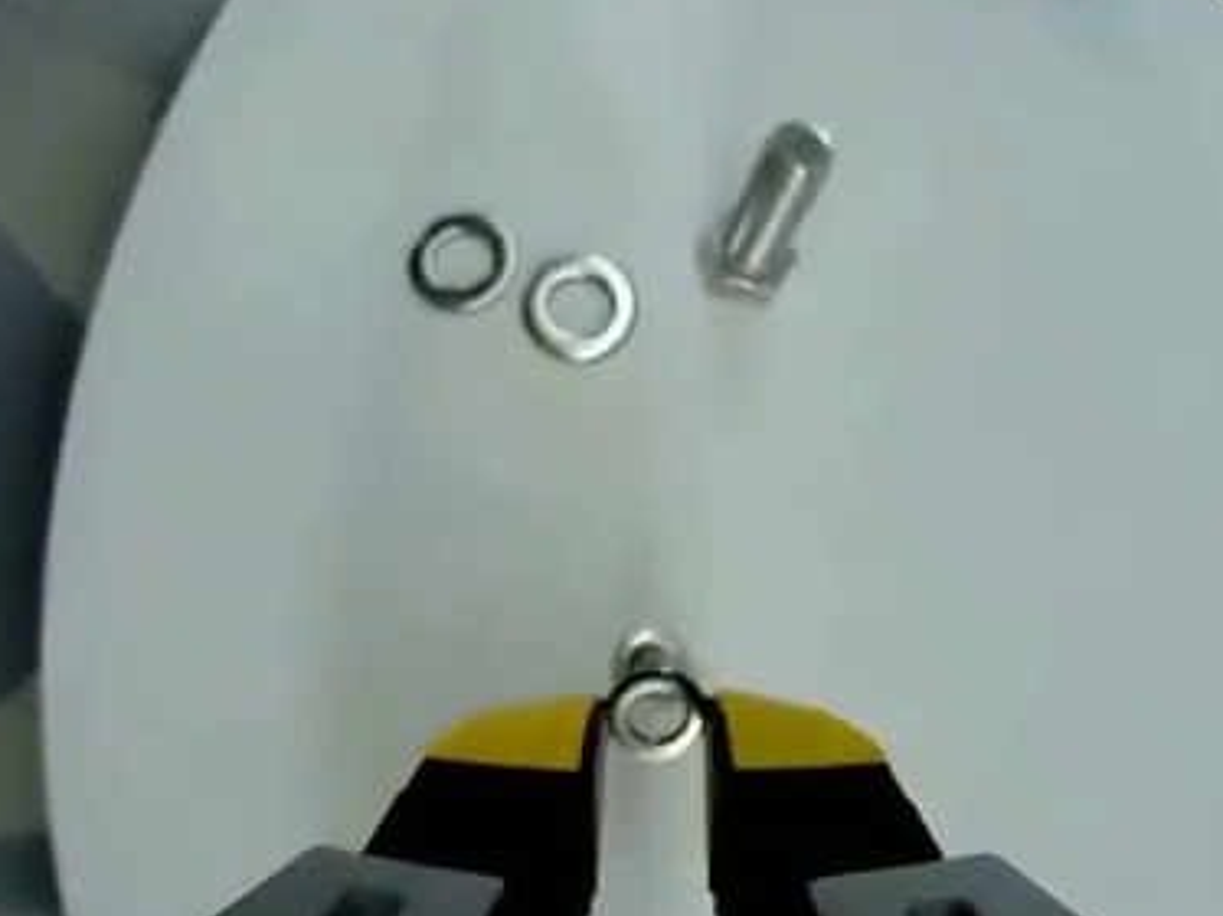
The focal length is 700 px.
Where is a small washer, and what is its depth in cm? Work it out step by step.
Pixel: (567, 273)
Opposite edges: (542, 346), (619, 270)
Size in pixels = sqrt((619 - 542)^2 + (346 - 270)^2) = 108 px
Physical size: about 3.5 cm
Distance = focal length * physical size / size in pixels = 700 * 3.5 / 108 = 22.7 cm
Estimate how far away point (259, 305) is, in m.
0.209
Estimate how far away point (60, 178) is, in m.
0.202
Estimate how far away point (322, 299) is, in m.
0.212
